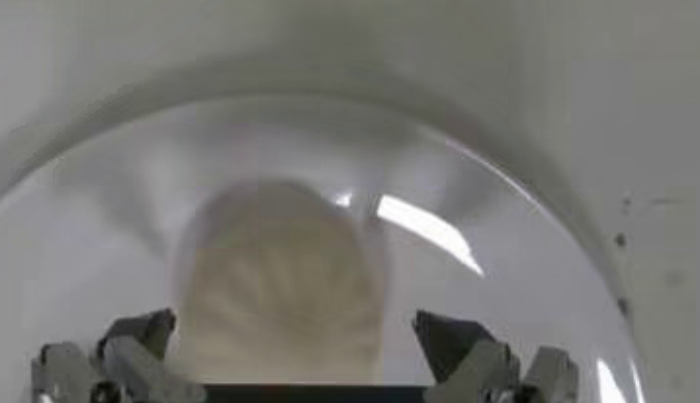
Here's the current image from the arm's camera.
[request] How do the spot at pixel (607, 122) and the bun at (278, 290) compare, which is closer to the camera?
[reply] the bun at (278, 290)
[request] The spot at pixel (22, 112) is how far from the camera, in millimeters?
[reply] 232 mm
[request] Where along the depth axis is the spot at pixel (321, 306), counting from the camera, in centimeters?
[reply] 26 cm
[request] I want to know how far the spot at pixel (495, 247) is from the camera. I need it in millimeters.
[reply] 265 mm
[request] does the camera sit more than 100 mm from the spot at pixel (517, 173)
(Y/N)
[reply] Y
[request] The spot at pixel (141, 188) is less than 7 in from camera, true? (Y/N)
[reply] N
